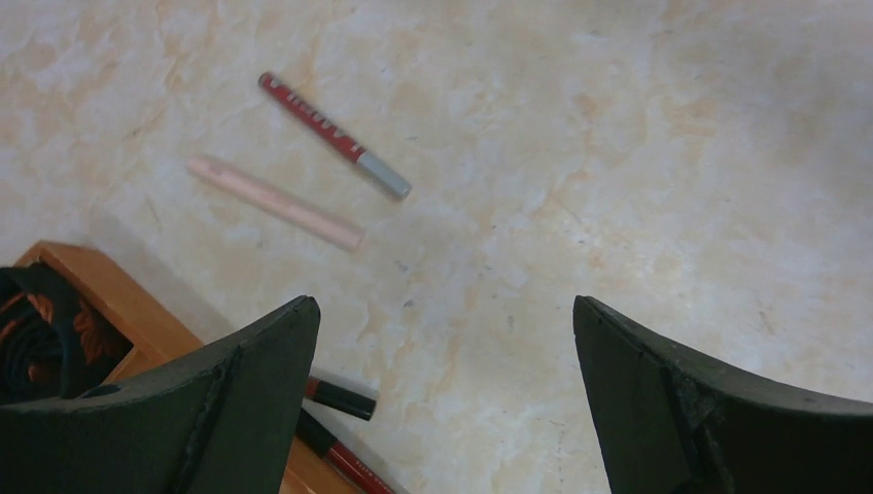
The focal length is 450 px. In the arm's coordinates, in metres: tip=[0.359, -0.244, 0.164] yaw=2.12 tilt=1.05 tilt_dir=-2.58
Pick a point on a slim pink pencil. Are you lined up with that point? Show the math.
Slim pink pencil: at (322, 223)
Where the gripper would land, going straight down: (448, 315)
Error right in the picture ≈ -0.087 m
Error up in the picture ≈ 0.061 m
Picture right, in the arm's axes = (cos(yaw), sin(yaw)) = (cos(2.12), sin(2.12)) = (-0.522, 0.853)
Picture up, in the arm's axes = (-sin(yaw), cos(yaw)) = (-0.853, -0.522)
Move = error right × picture right + error up × picture up = -0.087 × (-0.522, 0.853) + 0.061 × (-0.853, -0.522) = (-0.007, -0.106) m
Target = tip + move = (0.359, -0.244) + (-0.007, -0.106) = (0.352, -0.350) m
Length of the move = √((-0.007)² + (-0.106)²) = 0.106 m
Lined up (within 0.02 m)? 0.106 ≥ 0.02, so no
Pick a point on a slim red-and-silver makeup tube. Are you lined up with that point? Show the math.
Slim red-and-silver makeup tube: at (344, 143)
Where the gripper would land, going straight down: (448, 315)
Error right in the picture ≈ -0.071 m
Error up in the picture ≈ 0.115 m
Picture right, in the arm's axes = (cos(yaw), sin(yaw)) = (cos(2.12), sin(2.12)) = (-0.522, 0.853)
Picture up, in the arm's axes = (-sin(yaw), cos(yaw)) = (-0.853, -0.522)
Move = error right × picture right + error up × picture up = -0.071 × (-0.522, 0.853) + 0.115 × (-0.853, -0.522) = (-0.061, -0.121) m
Target = tip + move = (0.359, -0.244) + (-0.061, -0.121) = (0.298, -0.365) m
Length of the move = √((-0.061)² + (-0.121)²) = 0.136 m
Lined up (within 0.02 m)? 0.136 ≥ 0.02, so no
